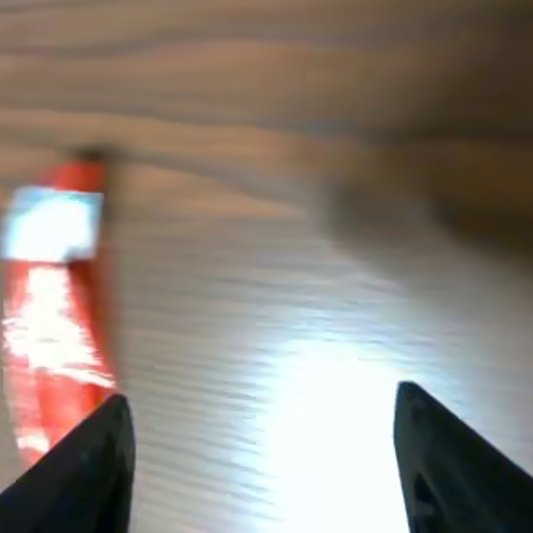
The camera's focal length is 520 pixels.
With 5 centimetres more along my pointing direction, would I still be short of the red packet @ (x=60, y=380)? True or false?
true
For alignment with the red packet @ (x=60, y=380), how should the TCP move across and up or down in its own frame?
left: 2.6 inches; down: 1.8 inches
